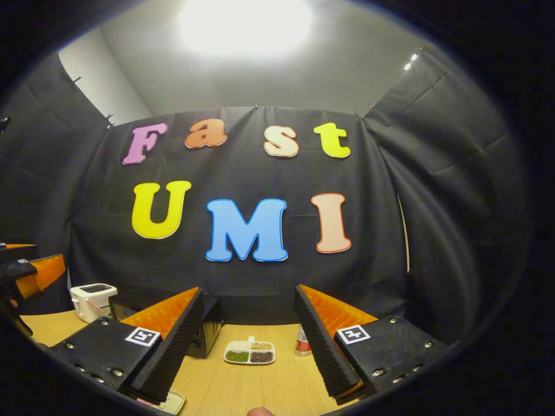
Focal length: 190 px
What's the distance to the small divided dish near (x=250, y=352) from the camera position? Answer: 40.5 centimeters.
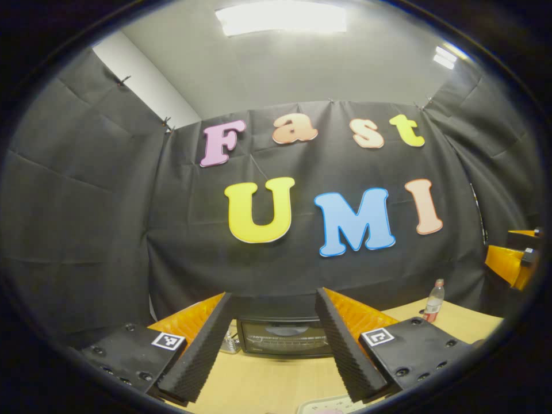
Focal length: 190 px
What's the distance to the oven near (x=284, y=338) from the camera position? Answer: 40.8 centimeters.
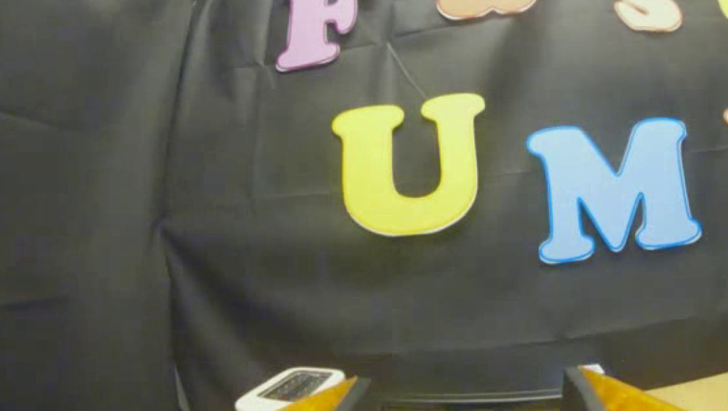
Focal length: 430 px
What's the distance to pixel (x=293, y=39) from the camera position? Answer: 109.2 centimeters.
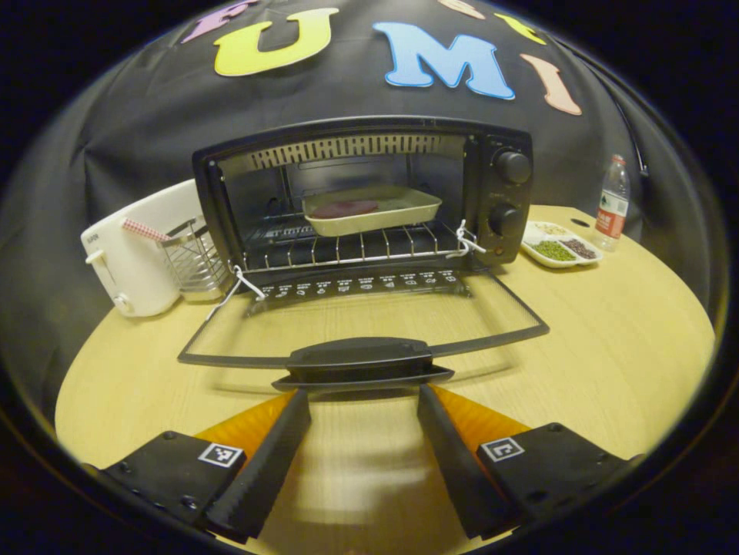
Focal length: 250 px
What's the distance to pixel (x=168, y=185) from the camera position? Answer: 41.9 centimeters.
